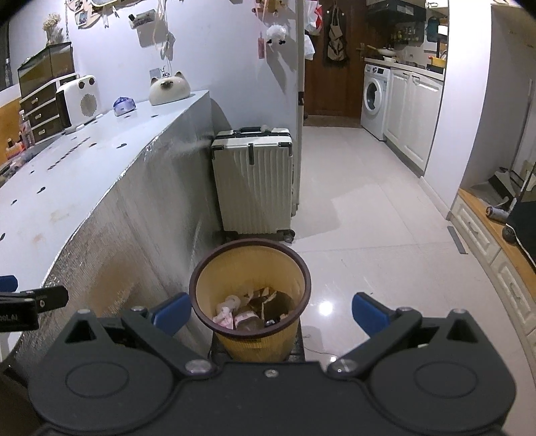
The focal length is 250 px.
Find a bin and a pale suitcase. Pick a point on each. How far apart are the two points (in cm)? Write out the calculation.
Bin: at (239, 267), depth ≈ 60.4 cm
Pale suitcase: at (252, 159), depth ≈ 99.3 cm
Difference in the image plane ≈ 38.3 cm
Depth difference = 99.3 - 60.4 = 38.9 cm
Straight-line distance = √(difference in the image plane² + depth difference²) = √(38.3² + 38.9²) = 54.6 cm
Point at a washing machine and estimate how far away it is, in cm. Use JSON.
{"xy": [377, 76], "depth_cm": 210.7}
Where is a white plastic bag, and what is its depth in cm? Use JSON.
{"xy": [311, 49], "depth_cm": 202.5}
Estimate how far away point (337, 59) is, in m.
2.433
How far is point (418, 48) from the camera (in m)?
1.823
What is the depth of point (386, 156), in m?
2.108
